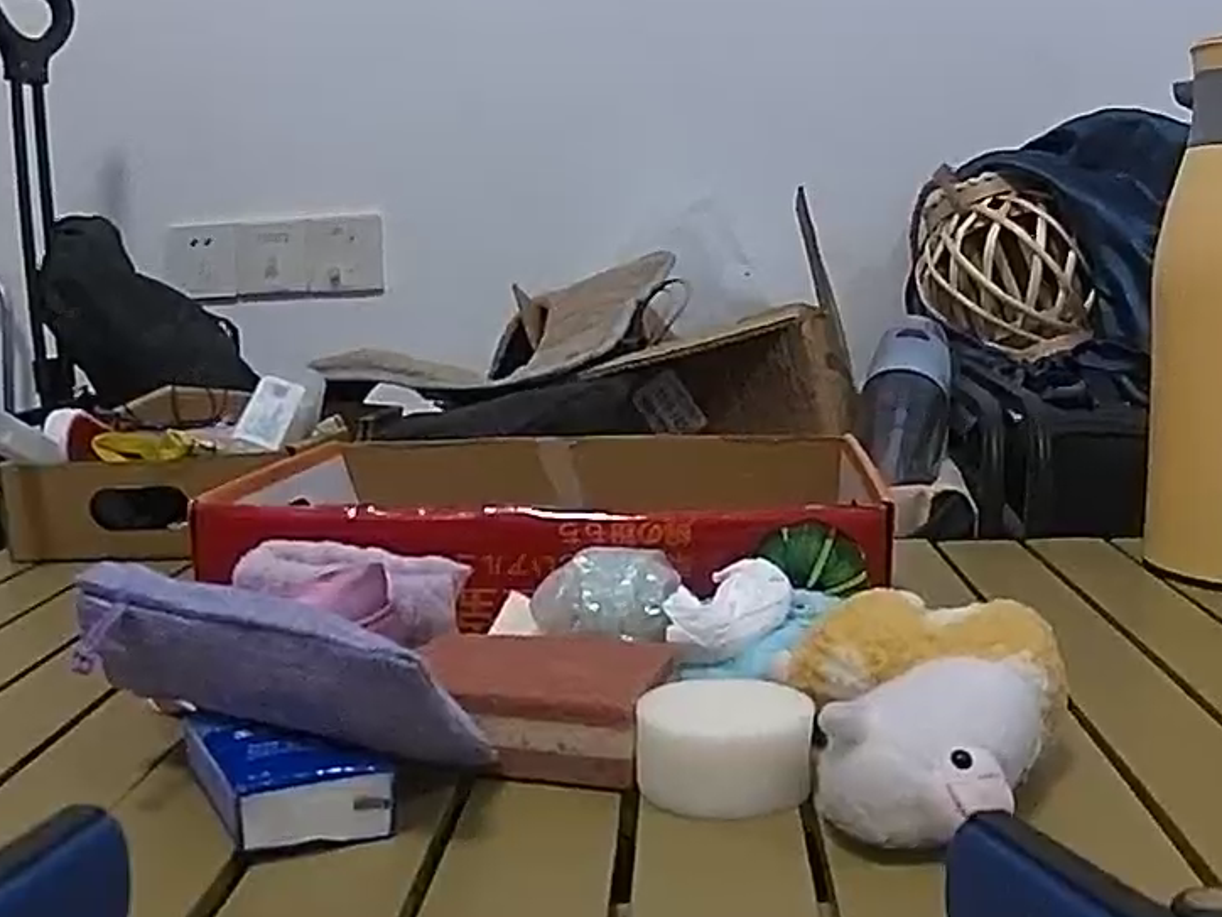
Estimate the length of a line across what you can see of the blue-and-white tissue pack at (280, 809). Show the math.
Physical size ≈ 3.9 cm
Edge pixels: (271, 854), (296, 736)
Apparent size = √((296 − 271)² + (854 − 736)²) = 121 px
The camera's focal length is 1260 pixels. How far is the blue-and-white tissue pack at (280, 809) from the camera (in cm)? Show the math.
Depth = focal length × physical size ÷ apparent size = 1260 × 3.9 ÷ 121 = 40.6 cm
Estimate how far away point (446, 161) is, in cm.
133.2
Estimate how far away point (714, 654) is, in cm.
47.6
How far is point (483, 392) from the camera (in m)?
0.902
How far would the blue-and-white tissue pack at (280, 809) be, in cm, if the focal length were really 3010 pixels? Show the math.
Depth = focal length × physical size ÷ apparent size = 3010 × 3.9 ÷ 121 = 97.0 cm
